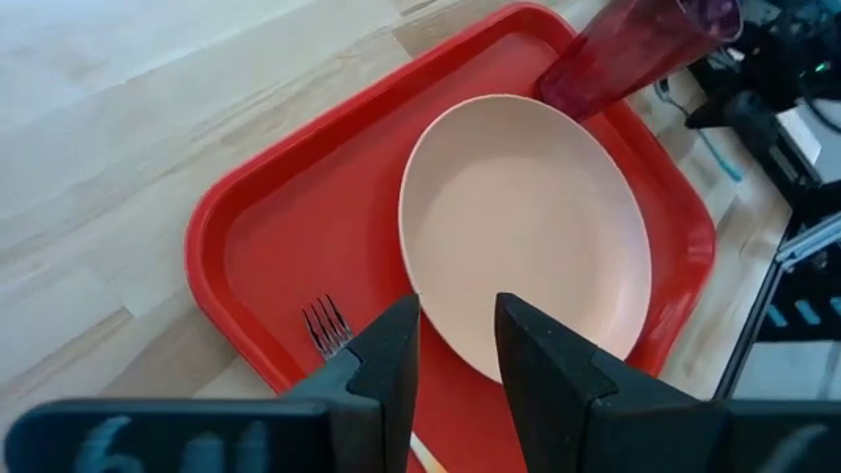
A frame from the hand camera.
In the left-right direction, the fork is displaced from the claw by 75mm left.
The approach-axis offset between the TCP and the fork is 160mm.
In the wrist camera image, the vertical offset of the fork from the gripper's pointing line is 106mm down.
